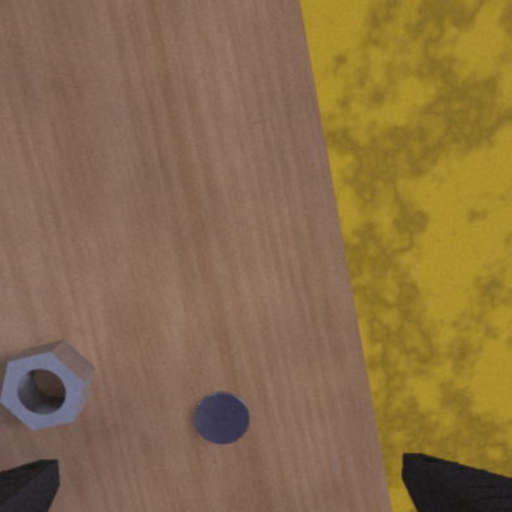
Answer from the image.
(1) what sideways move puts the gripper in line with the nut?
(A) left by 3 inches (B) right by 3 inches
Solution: A
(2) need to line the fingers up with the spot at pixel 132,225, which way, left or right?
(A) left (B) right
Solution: A
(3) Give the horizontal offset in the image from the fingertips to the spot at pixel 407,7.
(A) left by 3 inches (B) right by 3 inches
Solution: B
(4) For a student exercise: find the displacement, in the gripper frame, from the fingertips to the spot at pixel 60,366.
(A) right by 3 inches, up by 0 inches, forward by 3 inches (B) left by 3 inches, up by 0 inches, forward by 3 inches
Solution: B
